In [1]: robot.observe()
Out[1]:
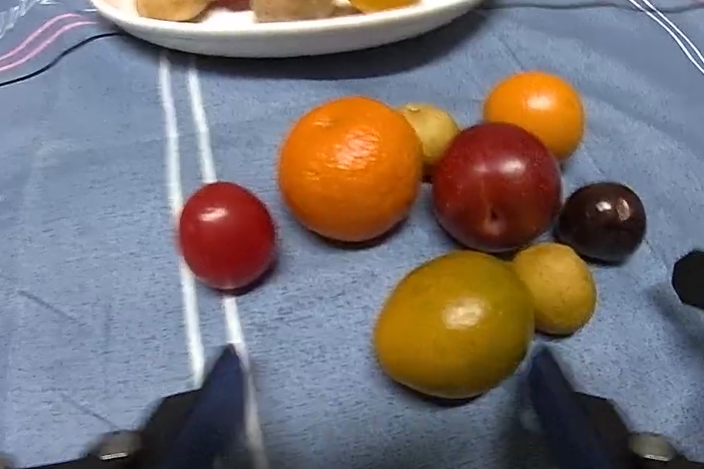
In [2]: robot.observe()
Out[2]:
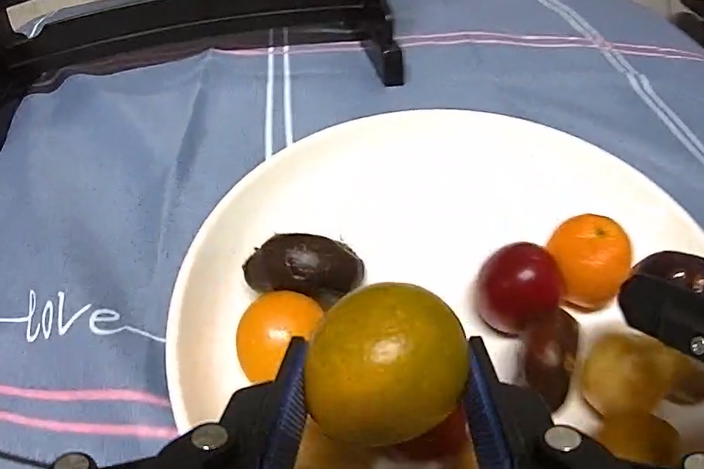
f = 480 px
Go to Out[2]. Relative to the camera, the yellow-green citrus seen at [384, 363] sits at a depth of 94 millimeters.
